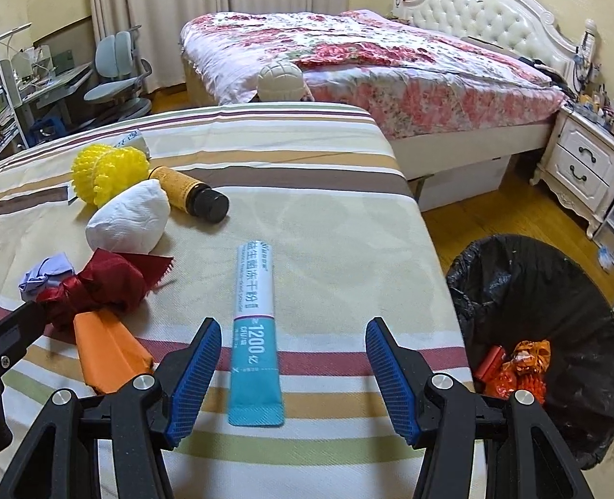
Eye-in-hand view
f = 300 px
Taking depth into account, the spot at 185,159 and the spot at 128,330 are 16.9 centimetres apart.
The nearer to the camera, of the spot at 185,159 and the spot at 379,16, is the spot at 185,159.
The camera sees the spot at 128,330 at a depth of 13.1 centimetres.
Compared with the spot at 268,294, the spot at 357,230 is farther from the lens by 4.5 centimetres.
